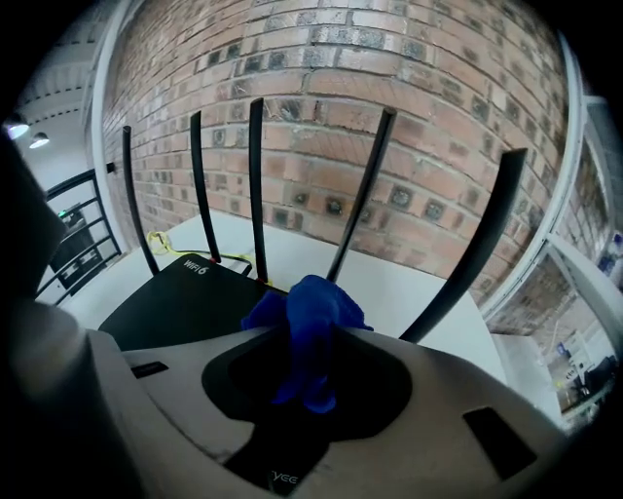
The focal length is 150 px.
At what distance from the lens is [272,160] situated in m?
0.30

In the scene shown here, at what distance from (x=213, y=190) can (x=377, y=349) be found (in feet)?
1.68

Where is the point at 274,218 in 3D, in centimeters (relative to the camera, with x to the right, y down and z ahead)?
(-9.5, -8.0, 37.4)

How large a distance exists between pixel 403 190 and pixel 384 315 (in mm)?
241

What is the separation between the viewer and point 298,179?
0.31 metres

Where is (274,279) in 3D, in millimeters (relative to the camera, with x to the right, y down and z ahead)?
(-62, 51, 243)

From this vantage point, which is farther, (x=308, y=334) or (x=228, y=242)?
(x=228, y=242)

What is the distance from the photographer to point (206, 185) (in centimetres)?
37.9

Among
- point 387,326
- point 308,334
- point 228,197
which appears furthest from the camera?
point 228,197

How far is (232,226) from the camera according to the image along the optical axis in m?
0.35

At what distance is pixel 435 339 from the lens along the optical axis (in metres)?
0.18

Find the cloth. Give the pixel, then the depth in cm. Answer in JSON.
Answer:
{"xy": [306, 302], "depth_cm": 10.3}

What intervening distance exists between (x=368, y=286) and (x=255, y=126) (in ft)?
0.94

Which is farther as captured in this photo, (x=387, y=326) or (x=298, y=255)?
(x=298, y=255)

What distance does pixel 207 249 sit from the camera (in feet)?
0.87

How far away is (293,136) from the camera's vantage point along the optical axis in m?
0.26

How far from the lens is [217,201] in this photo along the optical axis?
0.40m

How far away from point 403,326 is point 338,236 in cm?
23.4
